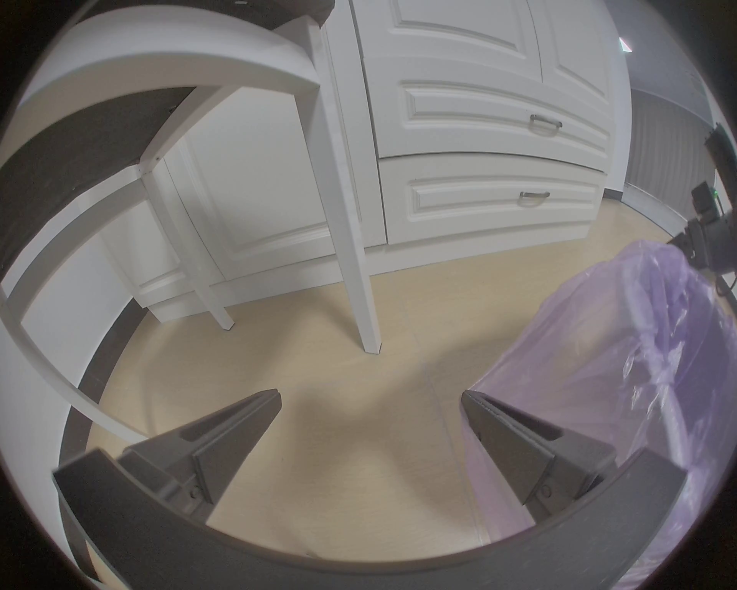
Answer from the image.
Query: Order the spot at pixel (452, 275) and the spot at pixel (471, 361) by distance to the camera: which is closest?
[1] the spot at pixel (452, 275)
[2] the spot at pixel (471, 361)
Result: 2
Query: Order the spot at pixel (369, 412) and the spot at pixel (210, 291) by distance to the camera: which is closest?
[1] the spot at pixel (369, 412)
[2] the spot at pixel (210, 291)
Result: 1
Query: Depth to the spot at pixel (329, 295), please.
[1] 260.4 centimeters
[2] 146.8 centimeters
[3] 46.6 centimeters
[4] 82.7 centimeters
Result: 3
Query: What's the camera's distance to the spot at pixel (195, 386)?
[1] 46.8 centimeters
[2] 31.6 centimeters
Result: 2
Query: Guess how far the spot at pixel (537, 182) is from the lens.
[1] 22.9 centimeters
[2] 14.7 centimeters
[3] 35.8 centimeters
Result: 3
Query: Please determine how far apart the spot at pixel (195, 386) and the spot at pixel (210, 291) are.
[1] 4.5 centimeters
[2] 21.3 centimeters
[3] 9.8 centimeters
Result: 2
